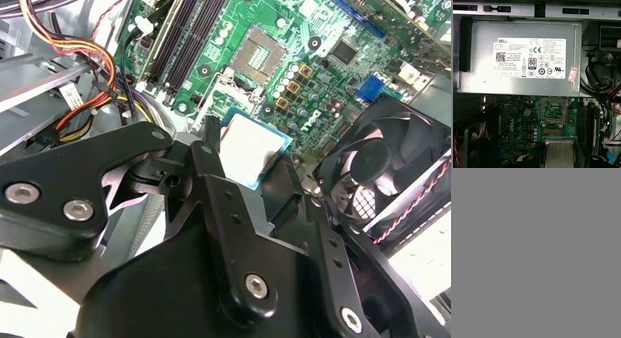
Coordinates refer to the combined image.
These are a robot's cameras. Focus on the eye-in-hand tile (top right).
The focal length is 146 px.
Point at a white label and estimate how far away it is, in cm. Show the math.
Pixel: (520, 55)
Edge pixels: (495, 57), (565, 58)
Size in pixels = √((565 - 495)² + (58 - 57)²) = 70 px
True size ≈ 7.6 cm
Depth = focal length · true size / size in pixels = 146 · 7.6 / 70 = 15.9 cm
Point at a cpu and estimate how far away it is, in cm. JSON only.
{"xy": [560, 154], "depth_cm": 15.0}
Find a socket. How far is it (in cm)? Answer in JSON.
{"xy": [553, 110], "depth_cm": 29.9}
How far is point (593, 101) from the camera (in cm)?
29.8
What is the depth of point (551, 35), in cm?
15.5
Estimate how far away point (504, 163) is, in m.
0.097
